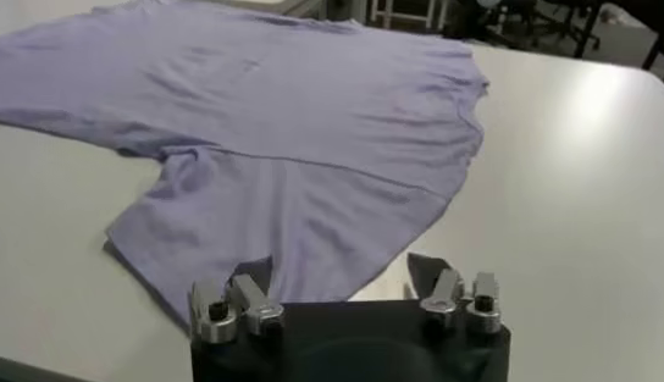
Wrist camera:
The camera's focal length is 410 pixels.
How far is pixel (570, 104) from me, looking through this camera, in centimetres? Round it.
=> ~45 centimetres
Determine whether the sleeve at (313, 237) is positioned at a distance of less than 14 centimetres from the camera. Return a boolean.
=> false
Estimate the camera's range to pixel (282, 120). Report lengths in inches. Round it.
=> ~15 inches
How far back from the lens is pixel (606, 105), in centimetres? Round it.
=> ~45 centimetres
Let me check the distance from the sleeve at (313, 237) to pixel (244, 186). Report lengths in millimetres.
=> ~74 millimetres
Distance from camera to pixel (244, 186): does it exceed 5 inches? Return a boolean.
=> true
